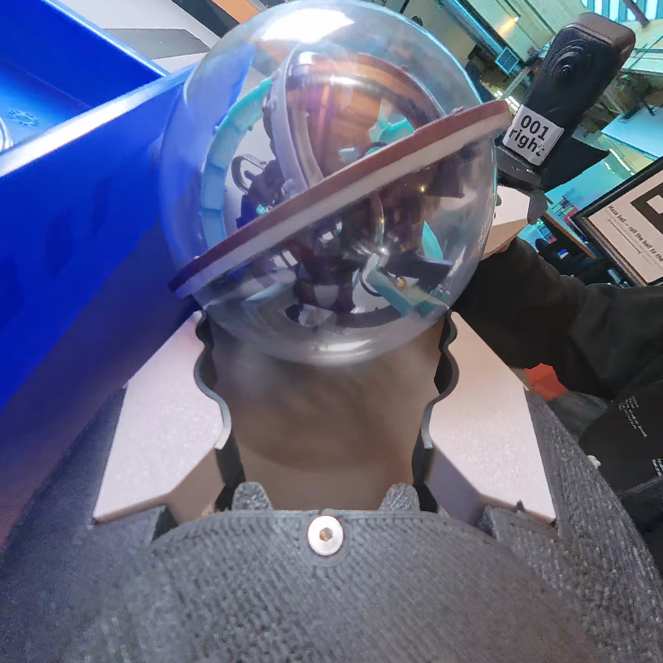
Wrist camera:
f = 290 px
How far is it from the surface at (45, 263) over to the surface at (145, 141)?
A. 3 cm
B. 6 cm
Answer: B.
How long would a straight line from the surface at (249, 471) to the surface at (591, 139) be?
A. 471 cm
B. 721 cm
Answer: B.
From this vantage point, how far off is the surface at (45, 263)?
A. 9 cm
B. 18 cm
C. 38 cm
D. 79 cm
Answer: A.
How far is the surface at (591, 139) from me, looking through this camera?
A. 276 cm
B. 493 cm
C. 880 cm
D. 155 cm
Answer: B.
